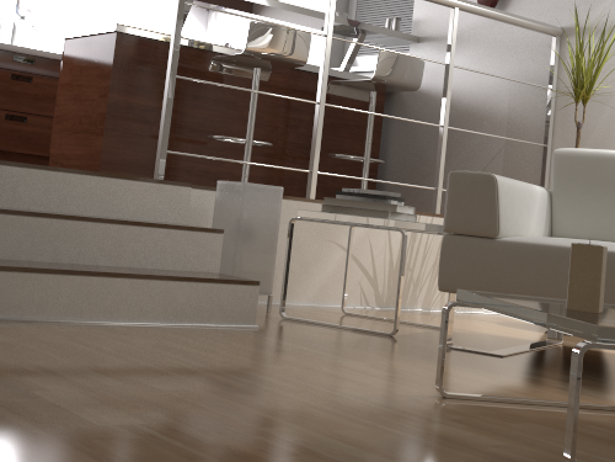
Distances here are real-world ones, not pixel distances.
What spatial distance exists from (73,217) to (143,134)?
217cm

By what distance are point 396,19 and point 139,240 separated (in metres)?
3.35

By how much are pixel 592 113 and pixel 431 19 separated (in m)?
1.38

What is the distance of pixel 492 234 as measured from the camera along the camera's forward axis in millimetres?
3430

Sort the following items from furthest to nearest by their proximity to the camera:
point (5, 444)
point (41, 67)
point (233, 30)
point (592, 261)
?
1. point (233, 30)
2. point (41, 67)
3. point (592, 261)
4. point (5, 444)

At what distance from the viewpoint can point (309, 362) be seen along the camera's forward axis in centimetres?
291

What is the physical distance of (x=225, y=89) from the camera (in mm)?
5850

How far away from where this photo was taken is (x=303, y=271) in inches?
183

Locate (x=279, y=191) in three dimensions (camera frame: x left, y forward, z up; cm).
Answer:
(11, 416, 15)

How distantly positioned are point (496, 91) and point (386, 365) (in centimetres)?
322

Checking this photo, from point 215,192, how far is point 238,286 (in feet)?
2.89

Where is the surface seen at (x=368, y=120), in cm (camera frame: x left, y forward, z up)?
(-34, 595, 62)

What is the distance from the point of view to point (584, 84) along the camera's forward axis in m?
4.78

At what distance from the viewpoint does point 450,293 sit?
3.65 meters

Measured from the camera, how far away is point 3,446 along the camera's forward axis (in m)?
1.65

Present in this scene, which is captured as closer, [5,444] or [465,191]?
[5,444]

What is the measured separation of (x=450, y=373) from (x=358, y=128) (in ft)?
11.7

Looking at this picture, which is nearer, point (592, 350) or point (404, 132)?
point (592, 350)

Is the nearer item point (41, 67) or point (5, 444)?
point (5, 444)

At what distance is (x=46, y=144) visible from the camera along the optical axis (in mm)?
7035

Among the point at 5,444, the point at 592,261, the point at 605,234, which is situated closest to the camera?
the point at 5,444

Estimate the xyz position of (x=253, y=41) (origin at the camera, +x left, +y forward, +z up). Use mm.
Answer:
(264, 5235, 931)

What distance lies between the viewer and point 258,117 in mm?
5996
